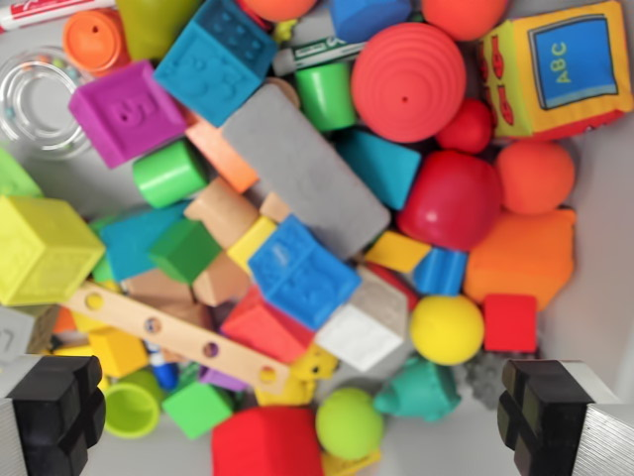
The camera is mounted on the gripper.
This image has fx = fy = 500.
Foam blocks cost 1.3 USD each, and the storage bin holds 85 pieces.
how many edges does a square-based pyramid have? A square-based pyramid has eight edges.
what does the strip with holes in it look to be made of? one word Wood
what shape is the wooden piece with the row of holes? It's a long, flat, narrow strip.
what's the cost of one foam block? Each foam block costs 1.3 USD.
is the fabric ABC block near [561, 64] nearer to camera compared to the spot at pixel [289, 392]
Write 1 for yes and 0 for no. 1
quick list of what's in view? Toy blocks, balls, a marker, a clear ring, a holed strip, gripper fingers
